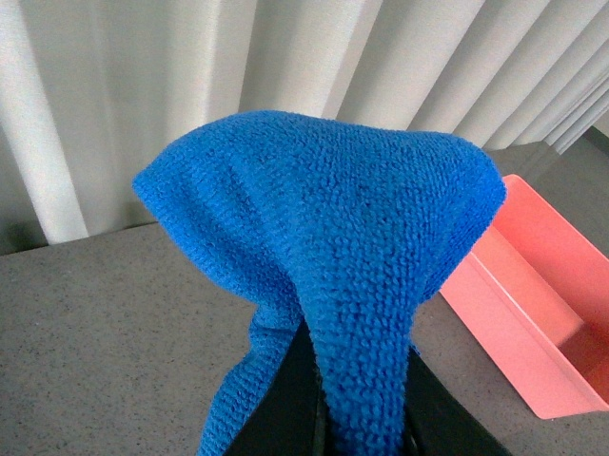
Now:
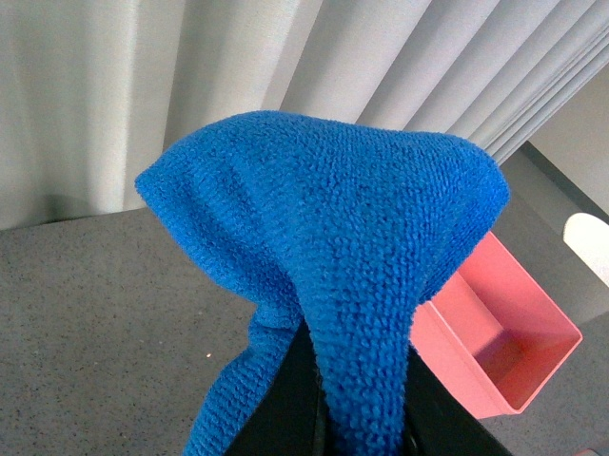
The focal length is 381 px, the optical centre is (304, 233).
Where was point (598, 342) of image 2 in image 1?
out of view
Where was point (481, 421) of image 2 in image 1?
[568, 418]
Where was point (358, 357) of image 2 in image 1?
on the gripper
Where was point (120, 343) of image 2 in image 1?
[205, 336]
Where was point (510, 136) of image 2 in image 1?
[577, 119]
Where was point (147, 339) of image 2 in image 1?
[228, 332]
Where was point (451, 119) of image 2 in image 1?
[514, 105]
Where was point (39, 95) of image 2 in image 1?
[128, 109]
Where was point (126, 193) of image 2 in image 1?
hidden
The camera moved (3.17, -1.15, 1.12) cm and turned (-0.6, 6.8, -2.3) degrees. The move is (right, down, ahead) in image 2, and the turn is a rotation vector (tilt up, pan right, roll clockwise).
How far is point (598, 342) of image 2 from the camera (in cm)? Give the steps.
Same point in image 1: out of view, so can't triangulate
Depth ≈ 78.3 cm
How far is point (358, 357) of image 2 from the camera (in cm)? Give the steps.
Same point in image 1: it moves with the camera, so can't triangulate
Depth ≈ 6.8 cm
